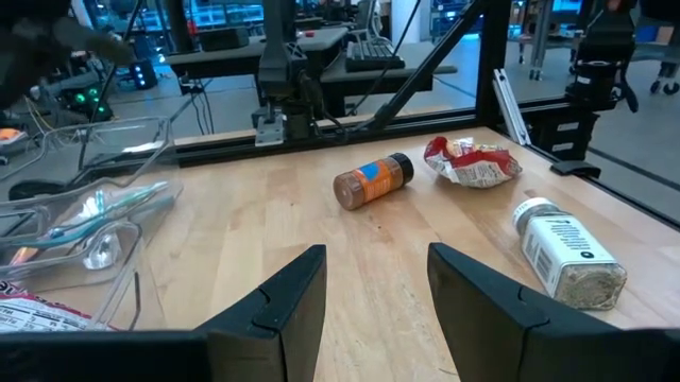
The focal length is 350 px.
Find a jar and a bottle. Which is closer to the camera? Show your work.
Jar: pixel (567, 255), depth: about 26.7 cm
Bottle: pixel (371, 181), depth: about 41.9 cm
Depths: 26.7 < 41.9
Answer: jar
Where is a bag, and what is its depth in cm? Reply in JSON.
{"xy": [474, 160], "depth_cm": 39.4}
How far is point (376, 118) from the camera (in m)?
0.628
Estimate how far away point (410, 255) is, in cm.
34.7
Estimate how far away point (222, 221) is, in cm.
43.6
